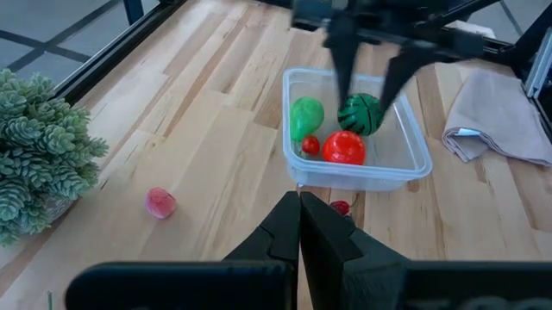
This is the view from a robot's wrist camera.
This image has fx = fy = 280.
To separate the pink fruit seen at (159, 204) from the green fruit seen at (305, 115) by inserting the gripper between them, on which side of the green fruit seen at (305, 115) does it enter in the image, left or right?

left

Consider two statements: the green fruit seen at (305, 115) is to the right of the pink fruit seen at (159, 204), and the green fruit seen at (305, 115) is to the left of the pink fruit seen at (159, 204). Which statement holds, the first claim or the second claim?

the first claim

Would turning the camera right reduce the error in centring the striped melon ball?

yes

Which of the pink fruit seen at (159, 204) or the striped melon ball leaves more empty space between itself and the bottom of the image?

the striped melon ball

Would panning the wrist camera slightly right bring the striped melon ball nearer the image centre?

yes

